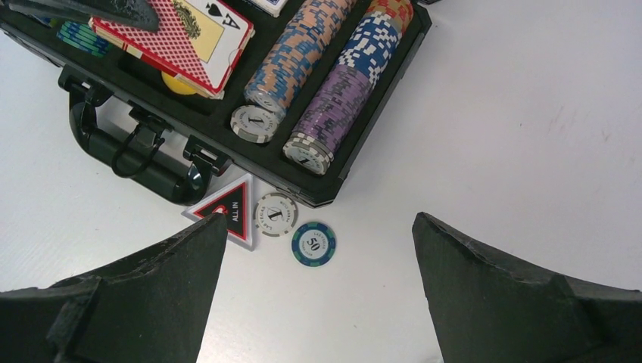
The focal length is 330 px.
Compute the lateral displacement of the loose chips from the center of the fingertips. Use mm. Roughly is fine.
7 mm left
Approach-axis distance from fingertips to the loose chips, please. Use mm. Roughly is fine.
roughly 62 mm
